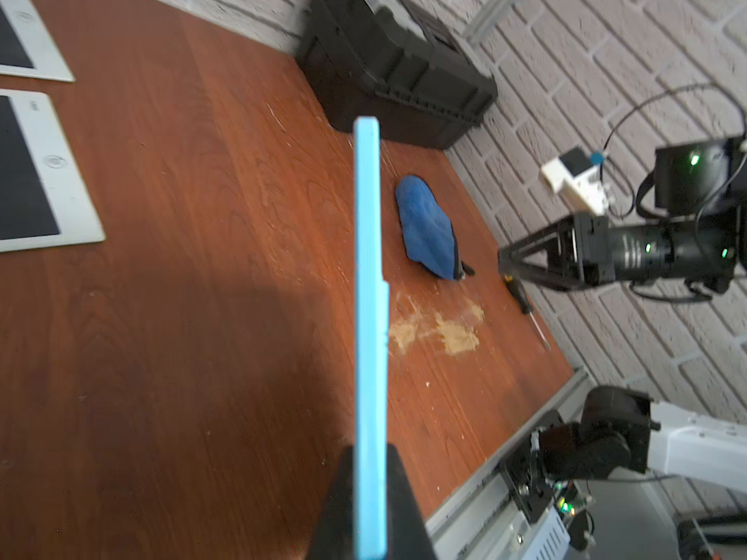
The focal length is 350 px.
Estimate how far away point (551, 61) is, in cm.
70.1
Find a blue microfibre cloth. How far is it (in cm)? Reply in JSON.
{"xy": [428, 234], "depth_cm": 52.9}
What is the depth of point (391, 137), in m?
0.688
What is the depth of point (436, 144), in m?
0.783
